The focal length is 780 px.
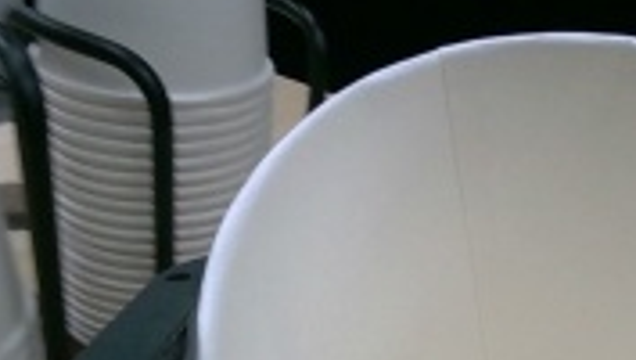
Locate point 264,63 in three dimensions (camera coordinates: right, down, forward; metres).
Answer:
(-0.016, -0.038, 0.263)

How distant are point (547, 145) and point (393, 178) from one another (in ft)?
0.060

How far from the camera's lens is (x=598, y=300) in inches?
3.79

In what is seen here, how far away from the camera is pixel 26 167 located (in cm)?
20.2

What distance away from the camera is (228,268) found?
0.077 metres

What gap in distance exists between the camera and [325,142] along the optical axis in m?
0.084

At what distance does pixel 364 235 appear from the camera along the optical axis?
0.091m

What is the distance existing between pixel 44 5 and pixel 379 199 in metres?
0.179

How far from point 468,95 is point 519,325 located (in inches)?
1.48

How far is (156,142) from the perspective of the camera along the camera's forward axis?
0.735ft

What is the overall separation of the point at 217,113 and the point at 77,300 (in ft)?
0.271

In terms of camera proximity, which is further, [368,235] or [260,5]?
[260,5]

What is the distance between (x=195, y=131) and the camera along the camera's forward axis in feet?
0.802

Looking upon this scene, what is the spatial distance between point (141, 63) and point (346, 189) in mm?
142

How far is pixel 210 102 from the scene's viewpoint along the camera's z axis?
243 mm

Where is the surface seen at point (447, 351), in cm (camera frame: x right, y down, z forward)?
(1.8, 2.4, 10.7)

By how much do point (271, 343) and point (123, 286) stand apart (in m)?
0.190

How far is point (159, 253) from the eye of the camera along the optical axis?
0.792 feet

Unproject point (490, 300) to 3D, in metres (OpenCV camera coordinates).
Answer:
(0.023, 0.016, 0.102)
